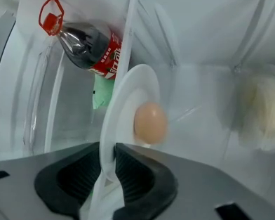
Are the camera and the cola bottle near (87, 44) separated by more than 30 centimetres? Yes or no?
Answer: No.
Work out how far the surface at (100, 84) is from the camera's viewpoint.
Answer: Around 25.5 centimetres.
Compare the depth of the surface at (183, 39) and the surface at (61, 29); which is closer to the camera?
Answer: The surface at (61, 29).
